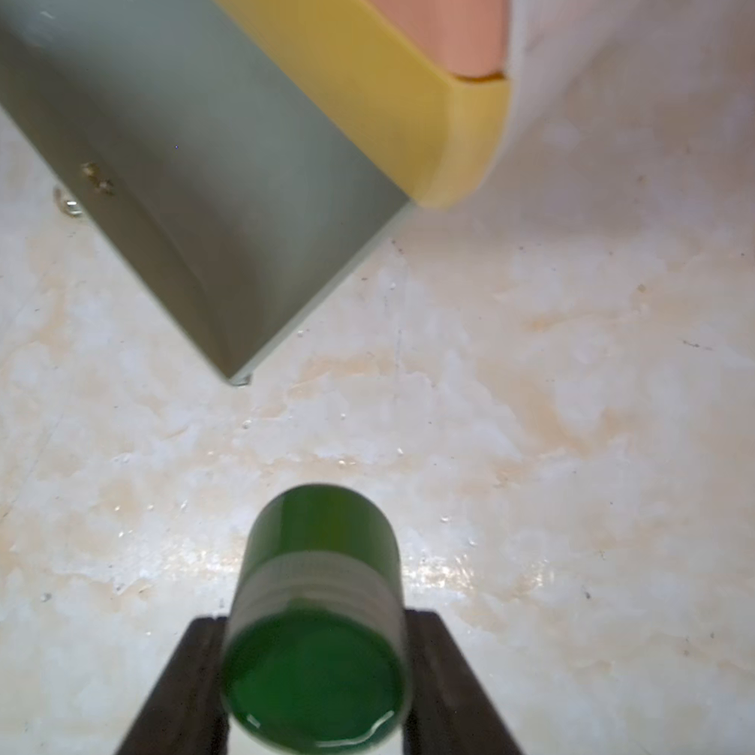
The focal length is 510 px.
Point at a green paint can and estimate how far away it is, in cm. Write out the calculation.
Location: (316, 661)
Opposite edges: (226, 629), (403, 613)
Size in pixels = √((403 − 226)² + (629 − 613)²) = 178 px
Actual size ≈ 2.9 cm
Distance from the camera = focal length × actual size ÷ size in pixels = 510 × 2.9 ÷ 178 = 8.3 cm
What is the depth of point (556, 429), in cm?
25.5
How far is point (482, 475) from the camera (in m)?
0.262
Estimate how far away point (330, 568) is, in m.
0.083
